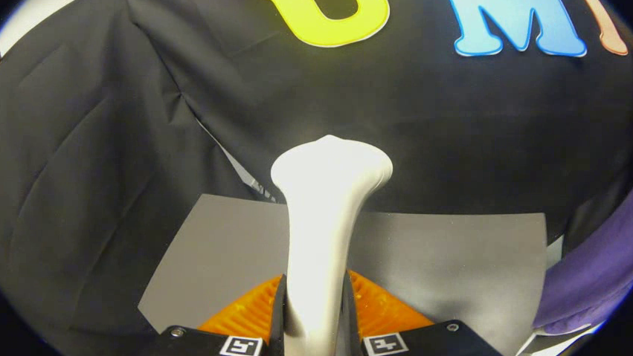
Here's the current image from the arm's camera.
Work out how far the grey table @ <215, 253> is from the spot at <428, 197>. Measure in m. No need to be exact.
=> About 0.65 meters.
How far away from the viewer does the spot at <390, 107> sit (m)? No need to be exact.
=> Somewhere near 0.59 meters.
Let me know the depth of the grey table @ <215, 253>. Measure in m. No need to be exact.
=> 0.32 meters or so.
